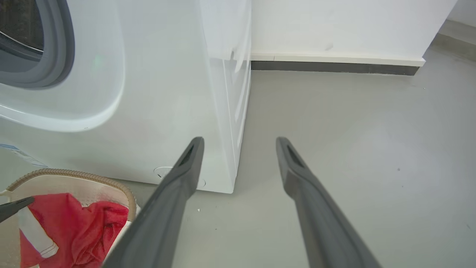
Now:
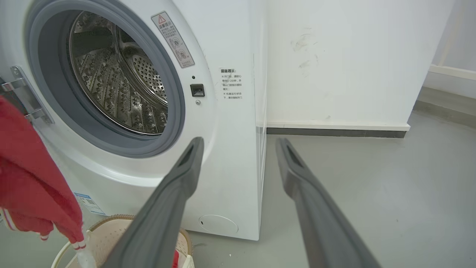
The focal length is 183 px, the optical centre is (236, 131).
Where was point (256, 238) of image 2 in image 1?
[230, 191]
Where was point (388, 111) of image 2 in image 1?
[405, 40]
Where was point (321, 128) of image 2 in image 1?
[319, 60]
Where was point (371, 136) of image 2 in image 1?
[377, 73]
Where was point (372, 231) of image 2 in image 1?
[368, 182]
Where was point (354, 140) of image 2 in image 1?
[356, 77]
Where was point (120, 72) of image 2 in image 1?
out of view
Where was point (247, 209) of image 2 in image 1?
[212, 160]
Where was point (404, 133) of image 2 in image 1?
[416, 69]
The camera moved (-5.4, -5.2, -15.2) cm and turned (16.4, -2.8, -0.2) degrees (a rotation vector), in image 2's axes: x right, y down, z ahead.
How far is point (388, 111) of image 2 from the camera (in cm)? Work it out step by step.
Same point in image 1: (405, 40)
Lens distortion: too large to triangulate
Depth by eye ≈ 82.4 cm
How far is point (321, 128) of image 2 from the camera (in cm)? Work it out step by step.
Same point in image 1: (319, 60)
Lens distortion: small
With the camera's turn undone = (319, 60) rotated by (-16.4, 2.8, 0.2) degrees = (324, 115)
Disparity in y = 115 − 128 = -13 px
Pixels from centre = 115 − 131 = -16 px
Depth = (focal length × move down − pixels from centre × move ahead) ÷ disparity = (183 × (-5.2) − (-16) × (-15.2)) ÷ (-13) = (-951.6 − 243.2) ÷ (-13) = -1194.8 ÷ (-13) = 91.9 cm
